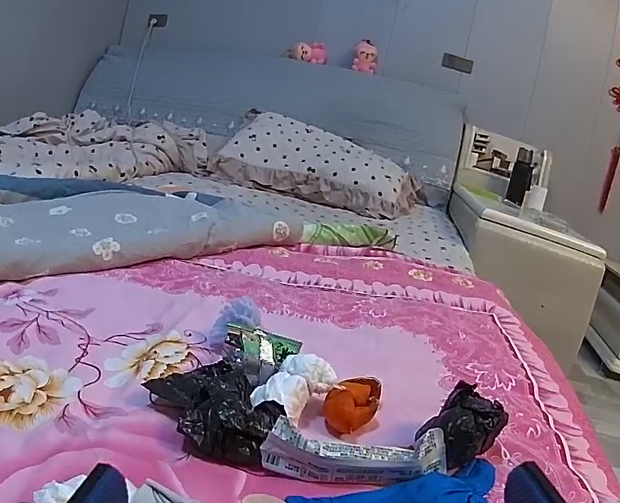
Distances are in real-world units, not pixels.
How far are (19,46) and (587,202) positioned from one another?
118.37 inches

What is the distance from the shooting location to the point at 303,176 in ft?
5.760

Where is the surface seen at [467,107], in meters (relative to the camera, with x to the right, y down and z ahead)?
(0.816, -0.787, 2.311)

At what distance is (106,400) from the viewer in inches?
14.24

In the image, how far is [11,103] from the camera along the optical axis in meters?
1.809

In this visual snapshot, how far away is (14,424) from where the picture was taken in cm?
29.3

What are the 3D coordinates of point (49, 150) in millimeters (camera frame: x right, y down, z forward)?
(-977, -422, 1561)

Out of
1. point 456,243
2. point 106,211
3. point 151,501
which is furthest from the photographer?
point 456,243

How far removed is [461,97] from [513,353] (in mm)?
1945

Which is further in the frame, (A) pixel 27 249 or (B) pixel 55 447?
(A) pixel 27 249

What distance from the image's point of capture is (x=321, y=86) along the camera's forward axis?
221.7 cm

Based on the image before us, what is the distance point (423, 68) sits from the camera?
2.308 meters

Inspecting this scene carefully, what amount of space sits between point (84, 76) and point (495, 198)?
2.251 meters

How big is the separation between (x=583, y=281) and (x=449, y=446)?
4.004 feet

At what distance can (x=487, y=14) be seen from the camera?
7.106 feet

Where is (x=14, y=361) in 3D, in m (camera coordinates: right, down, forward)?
(-0.286, 0.093, 0.377)

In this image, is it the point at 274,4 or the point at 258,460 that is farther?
the point at 274,4

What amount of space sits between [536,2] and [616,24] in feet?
1.622

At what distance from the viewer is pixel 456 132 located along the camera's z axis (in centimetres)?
210.3

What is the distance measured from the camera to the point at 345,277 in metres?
0.781

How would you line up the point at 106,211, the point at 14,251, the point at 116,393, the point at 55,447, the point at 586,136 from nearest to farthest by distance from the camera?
the point at 55,447 < the point at 116,393 < the point at 14,251 < the point at 106,211 < the point at 586,136

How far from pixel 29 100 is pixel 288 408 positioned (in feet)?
7.452
